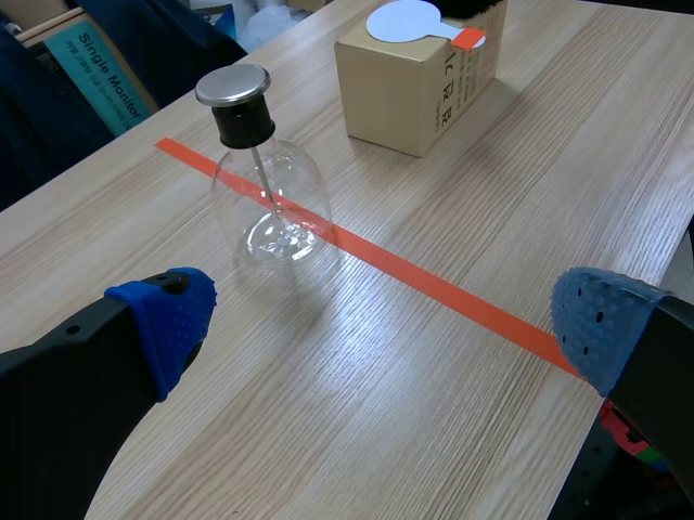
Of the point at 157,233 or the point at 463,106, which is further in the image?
the point at 463,106

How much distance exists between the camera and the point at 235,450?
0.284 m

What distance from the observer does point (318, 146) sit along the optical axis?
471 mm

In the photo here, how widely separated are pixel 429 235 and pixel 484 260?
5.2 cm

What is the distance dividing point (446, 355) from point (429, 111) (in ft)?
0.777

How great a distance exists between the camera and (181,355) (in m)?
0.098

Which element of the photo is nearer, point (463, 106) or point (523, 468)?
point (523, 468)

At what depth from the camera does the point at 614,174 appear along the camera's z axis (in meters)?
0.387

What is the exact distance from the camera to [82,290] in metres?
0.389

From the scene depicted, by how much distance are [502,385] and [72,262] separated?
405mm

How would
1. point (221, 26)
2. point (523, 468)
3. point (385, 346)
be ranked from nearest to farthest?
1. point (523, 468)
2. point (385, 346)
3. point (221, 26)

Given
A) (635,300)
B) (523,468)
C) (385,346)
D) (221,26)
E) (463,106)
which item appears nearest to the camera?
(635,300)

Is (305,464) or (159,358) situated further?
(305,464)

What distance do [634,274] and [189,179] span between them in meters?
0.433

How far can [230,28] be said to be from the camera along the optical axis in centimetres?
204.6

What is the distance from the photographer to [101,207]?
459 mm

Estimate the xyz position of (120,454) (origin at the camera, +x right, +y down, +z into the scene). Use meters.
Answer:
(-0.158, 0.128, 0.291)

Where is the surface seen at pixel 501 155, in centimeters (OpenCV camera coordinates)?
(15.0, -11.4, 42.3)

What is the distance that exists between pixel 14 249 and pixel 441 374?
0.444 metres

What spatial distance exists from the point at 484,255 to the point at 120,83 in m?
0.551

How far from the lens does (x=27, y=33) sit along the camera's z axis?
1.669ft

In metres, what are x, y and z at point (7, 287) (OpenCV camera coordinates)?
(-0.330, 0.018, 0.405)

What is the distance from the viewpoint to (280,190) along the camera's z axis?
0.323 m
